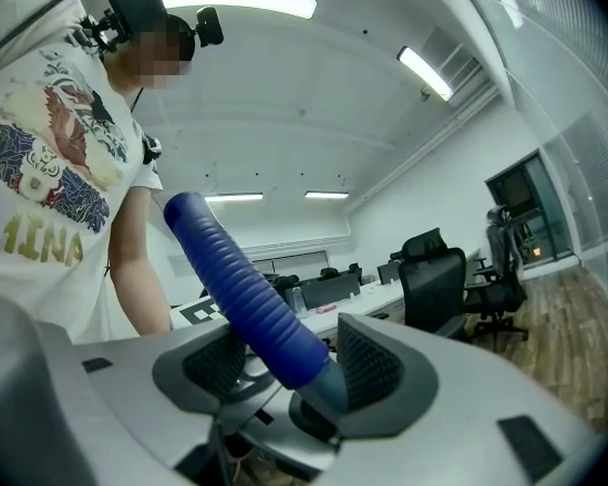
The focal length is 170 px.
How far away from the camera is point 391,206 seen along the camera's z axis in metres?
4.092

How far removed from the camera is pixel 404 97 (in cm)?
219.9

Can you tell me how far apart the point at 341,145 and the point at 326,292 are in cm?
311.0

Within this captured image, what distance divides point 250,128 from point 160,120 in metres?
1.470

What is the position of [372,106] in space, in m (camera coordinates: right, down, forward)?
(1.271, -2.406, 2.382)

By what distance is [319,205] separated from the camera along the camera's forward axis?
5.345 meters

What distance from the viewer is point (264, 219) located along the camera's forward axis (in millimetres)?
4604

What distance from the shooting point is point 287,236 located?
4785 millimetres

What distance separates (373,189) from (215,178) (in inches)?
156.88

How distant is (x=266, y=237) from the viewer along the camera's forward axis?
179.20 inches

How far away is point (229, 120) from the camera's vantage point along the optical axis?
210.5cm

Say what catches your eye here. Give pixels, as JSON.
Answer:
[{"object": "blue handle", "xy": [237, 283]}]

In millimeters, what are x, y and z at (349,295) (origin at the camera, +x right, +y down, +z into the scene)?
(497, 567, 1774)

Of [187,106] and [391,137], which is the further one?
[391,137]

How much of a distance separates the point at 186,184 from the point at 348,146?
3.753 meters

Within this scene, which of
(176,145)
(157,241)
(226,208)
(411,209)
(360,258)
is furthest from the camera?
(360,258)

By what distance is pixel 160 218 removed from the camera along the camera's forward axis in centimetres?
321.8

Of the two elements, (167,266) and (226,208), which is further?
(226,208)
